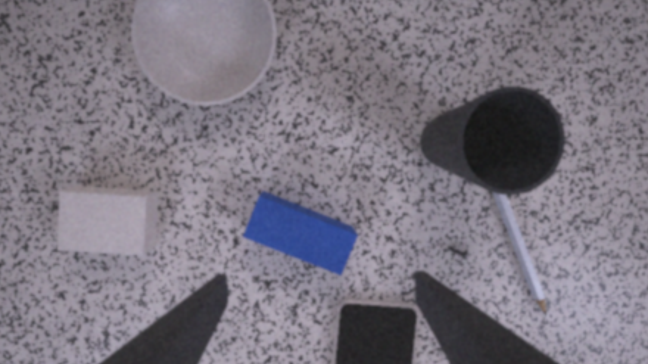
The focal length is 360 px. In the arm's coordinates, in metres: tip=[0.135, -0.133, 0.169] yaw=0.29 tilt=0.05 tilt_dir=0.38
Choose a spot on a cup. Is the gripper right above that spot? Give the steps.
Cup: pixel (498, 140)
Where the gripper would land: (309, 206)
Error right in the image ~ 0.146 m
Error up in the image ~ 0.056 m
Image right, in the arm's axes = (cos(yaw), sin(yaw)) = (cos(0.29), sin(0.29)) = (0.958, 0.286)
Image up, in the arm's axes = (-sin(yaw), cos(yaw)) = (-0.286, 0.958)
Move = error right * image right + error up * image up = 0.146 * (0.958, 0.286) + 0.056 * (-0.286, 0.958) = (0.124, 0.095) m
New position = tip + move = (0.135, -0.133) + (0.124, 0.095) = (0.259, -0.038) m
Distance to move = sqrt(0.124**2 + 0.095**2) = 0.156 m
Lined up (within 0.02 m)? 0.156 >= 0.02, so no
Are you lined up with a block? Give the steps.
Block: pixel (301, 233)
Where the gripper would land: (309, 206)
Error right in the image ~ -0.008 m
Error up in the image ~ -0.015 m
Image right, in the arm's axes = (cos(yaw), sin(yaw)) = (cos(0.29), sin(0.29)) = (0.958, 0.286)
Image up, in the arm's axes = (-sin(yaw), cos(yaw)) = (-0.286, 0.958)
Move = error right * image right + error up * image up = -0.008 * (0.958, 0.286) + (-0.015) * (-0.286, 0.958) = (-0.003, -0.017) m
New position = tip + move = (0.135, -0.133) + (-0.003, -0.017) = (0.132, -0.150) m
Distance to move = sqrt((-0.003)**2 + (-0.017)**2) = 0.017 m
Lined up (within 0.02 m)? 0.017 < 0.02, so yes
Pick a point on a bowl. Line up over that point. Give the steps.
Bowl: pixel (204, 31)
Where the gripper would land: (309, 206)
Error right in the image ~ -0.084 m
Error up in the image ~ 0.151 m
Image right, in the arm's axes = (cos(yaw), sin(yaw)) = (cos(0.29), sin(0.29)) = (0.958, 0.286)
Image up, in the arm's axes = (-sin(yaw), cos(yaw)) = (-0.286, 0.958)
Move = error right * image right + error up * image up = -0.084 * (0.958, 0.286) + 0.151 * (-0.286, 0.958) = (-0.124, 0.121) m
New position = tip + move = (0.135, -0.133) + (-0.124, 0.121) = (0.011, -0.012) m
Distance to move = sqrt((-0.124)**2 + 0.121**2) = 0.173 m
Lined up before the move (within 0.02 m)? 0.173 >= 0.02, so no
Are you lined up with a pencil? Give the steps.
Pencil: pixel (520, 250)
Where the gripper would land: (309, 206)
Error right in the image ~ 0.184 m
Error up in the image ~ -0.040 m
Image right, in the arm's axes = (cos(yaw), sin(yaw)) = (cos(0.29), sin(0.29)) = (0.958, 0.286)
Image up, in the arm's axes = (-sin(yaw), cos(yaw)) = (-0.286, 0.958)
Move = error right * image right + error up * image up = 0.184 * (0.958, 0.286) + (-0.040) * (-0.286, 0.958) = (0.188, 0.014) m
New position = tip + move = (0.135, -0.133) + (0.188, 0.014) = (0.323, -0.119) m
Distance to move = sqrt(0.188**2 + 0.014**2) = 0.189 m
Lined up (within 0.02 m)? 0.189 >= 0.02, so no
